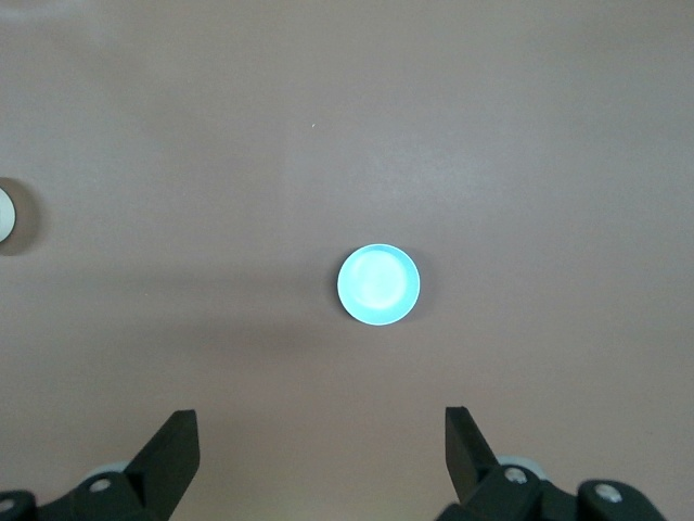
the blue bowl seen at [378, 283] width (real) ... 4.9 inches
camera range to the blue bowl seen at [378, 283] ... 25.7 inches
3D distance between the white bowl seen at [4, 213] and the blue bowl seen at [378, 283] ... 22.7 inches
estimated depth of the white bowl seen at [4, 213] ... 24.7 inches
